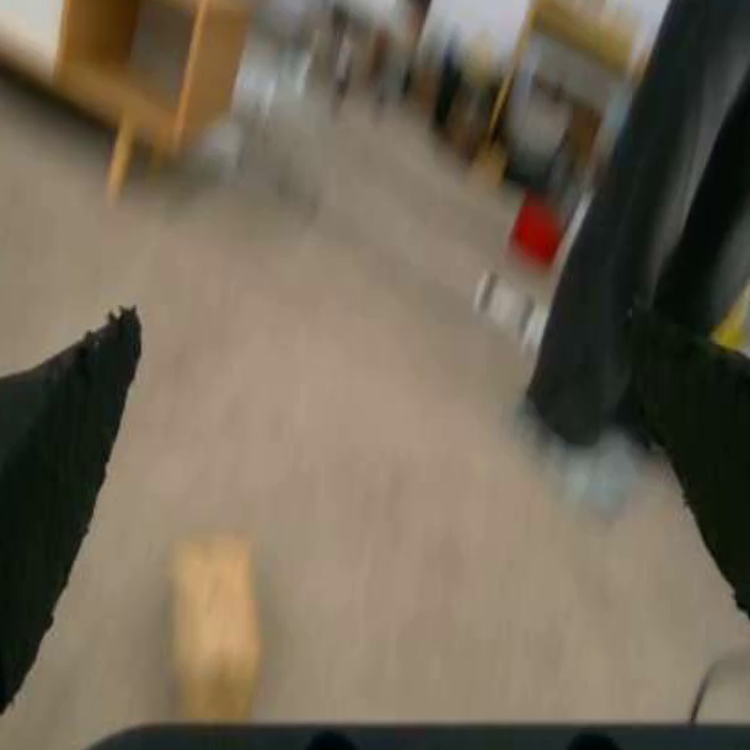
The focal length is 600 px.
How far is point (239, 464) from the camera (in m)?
0.92
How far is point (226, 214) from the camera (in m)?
1.58
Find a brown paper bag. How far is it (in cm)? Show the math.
Location: (215, 628)
Edge pixels: (171, 628), (260, 628)
Size in pixels = 260 - 171 = 89 px
Actual size ≈ 9.2 cm
Depth = focal length × actual size / size in pixels = 600 × 9.2 / 89 = 62.0 cm
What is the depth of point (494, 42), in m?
3.68
